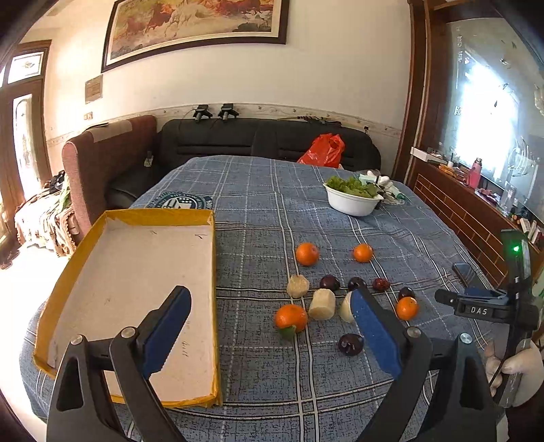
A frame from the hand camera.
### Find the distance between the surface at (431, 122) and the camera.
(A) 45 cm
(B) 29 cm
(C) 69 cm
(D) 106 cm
(D)

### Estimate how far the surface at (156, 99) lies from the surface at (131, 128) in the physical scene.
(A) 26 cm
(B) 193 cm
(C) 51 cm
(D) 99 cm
(C)

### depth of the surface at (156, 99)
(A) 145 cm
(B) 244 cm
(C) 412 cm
(A)

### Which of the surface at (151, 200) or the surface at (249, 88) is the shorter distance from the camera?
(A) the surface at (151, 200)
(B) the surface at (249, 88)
(A)

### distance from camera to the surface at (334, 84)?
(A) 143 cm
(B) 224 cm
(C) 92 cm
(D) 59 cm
(A)

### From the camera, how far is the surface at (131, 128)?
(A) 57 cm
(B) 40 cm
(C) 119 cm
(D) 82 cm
(C)

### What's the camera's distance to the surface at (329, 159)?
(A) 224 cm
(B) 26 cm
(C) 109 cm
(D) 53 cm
(C)

